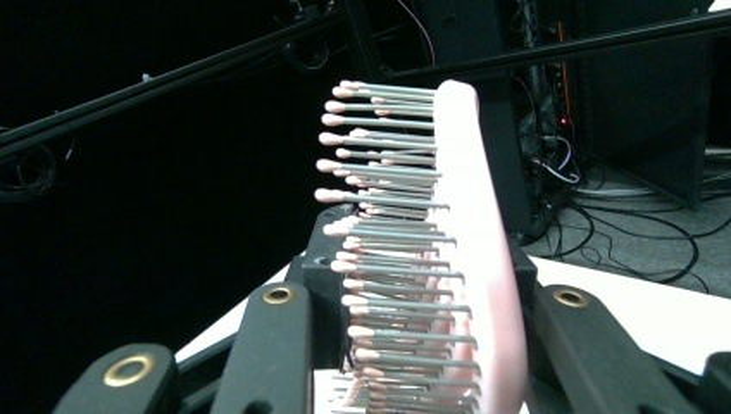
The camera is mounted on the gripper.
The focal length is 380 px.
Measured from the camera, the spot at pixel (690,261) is 112.9 centimeters away.
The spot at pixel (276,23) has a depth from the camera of 107.3 centimeters.
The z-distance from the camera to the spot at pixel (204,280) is 104.8 centimeters.
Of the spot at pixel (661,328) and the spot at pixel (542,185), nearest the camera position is the spot at pixel (661,328).
